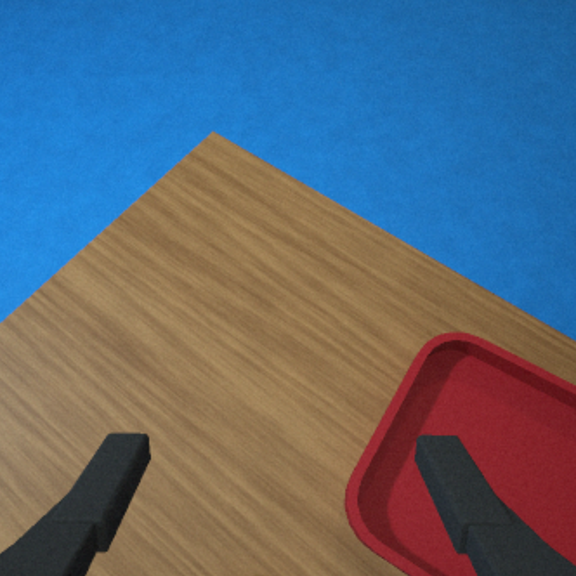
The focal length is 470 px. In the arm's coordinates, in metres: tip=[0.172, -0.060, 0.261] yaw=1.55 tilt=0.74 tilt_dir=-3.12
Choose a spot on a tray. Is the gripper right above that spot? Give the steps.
Tray: pixel (526, 457)
Where the gripper would land, going straight down: (297, 508)
Offset right in the image ≈ 0.188 m
Offset up in the image ≈ 0.039 m
Image right, in the arm's axes = (cos(yaw), sin(yaw)) = (cos(1.55), sin(1.55)) = (0.021, 1.000)
Image up, in the arm's axes = (-sin(yaw), cos(yaw)) = (-1.000, 0.021)
Move = offset right × image right + offset up × image up = 0.188 × (0.021, 1.000) + 0.039 × (-1.000, 0.021) = (-0.035, 0.189) m
Goal = tip + move = (0.172, -0.060) + (-0.035, 0.189) = (0.137, 0.129) m
Length of the move = √((-0.035)² + 0.189²) = 0.192 m
Lined up (within 0.02 m)? 0.192 ≥ 0.02, so no
